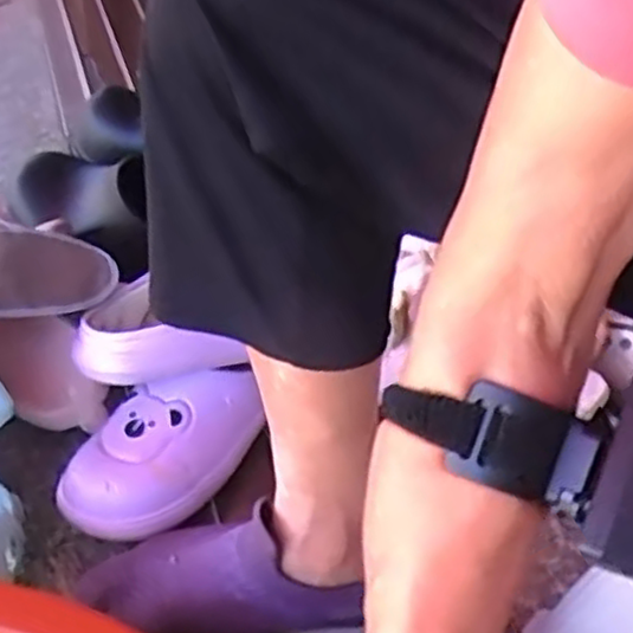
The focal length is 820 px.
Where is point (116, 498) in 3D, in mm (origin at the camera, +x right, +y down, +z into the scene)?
(-151, 137, 605)

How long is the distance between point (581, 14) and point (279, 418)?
11.76 inches

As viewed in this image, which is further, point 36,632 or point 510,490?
point 36,632

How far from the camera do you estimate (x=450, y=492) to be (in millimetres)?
307

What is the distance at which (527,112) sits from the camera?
0.264 metres

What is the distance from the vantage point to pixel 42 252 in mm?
636

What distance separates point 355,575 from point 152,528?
0.171 metres

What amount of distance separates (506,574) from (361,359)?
0.496 ft

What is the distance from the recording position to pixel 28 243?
0.638m

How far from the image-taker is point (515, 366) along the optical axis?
0.307m

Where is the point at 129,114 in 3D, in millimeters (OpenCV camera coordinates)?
(-212, -230, 905)

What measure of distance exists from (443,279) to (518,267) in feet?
0.099

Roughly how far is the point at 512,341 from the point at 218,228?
0.149 m

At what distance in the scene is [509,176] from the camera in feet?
0.923

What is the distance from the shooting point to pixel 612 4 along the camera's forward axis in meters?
0.226

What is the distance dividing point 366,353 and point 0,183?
2.383 feet

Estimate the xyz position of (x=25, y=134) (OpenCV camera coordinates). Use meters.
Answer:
(-0.408, -0.256, 1.102)

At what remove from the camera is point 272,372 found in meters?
0.449

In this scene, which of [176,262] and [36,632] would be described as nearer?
[176,262]

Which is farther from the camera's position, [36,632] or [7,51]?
[7,51]

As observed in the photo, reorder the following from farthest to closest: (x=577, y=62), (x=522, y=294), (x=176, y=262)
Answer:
(x=176, y=262) > (x=522, y=294) > (x=577, y=62)

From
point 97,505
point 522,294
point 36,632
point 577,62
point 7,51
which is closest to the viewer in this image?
point 577,62

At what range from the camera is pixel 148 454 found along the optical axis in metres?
0.620
